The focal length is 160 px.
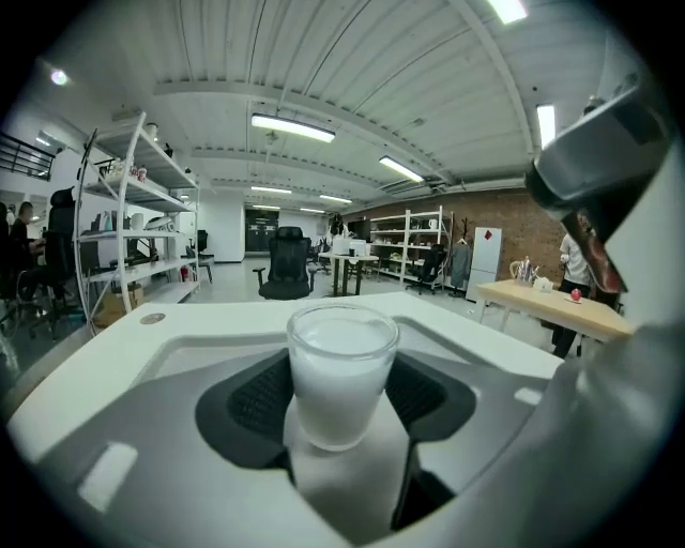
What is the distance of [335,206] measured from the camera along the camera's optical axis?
4853 millimetres

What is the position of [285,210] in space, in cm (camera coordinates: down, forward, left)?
(-197.0, 471.9, 176.8)

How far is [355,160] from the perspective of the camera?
9.290ft

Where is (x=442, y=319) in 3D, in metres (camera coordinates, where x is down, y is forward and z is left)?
(0.098, 0.301, -0.212)

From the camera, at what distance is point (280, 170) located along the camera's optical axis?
11.017ft

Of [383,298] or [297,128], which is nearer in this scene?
[383,298]

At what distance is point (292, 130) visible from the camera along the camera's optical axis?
5.019ft

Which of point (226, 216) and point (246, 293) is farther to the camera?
point (226, 216)

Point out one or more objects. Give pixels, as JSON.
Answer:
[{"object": "cup", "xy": [343, 363]}]

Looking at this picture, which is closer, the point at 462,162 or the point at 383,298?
the point at 383,298

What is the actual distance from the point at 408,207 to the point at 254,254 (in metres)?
4.840

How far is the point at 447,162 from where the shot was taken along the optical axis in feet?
7.616

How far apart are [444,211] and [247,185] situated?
16.668ft

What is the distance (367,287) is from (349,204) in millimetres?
3023

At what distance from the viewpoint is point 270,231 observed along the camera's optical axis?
4923mm

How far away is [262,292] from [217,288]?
1.768m

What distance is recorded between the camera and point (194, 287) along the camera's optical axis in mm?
1821

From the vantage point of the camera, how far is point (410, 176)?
2.591 metres
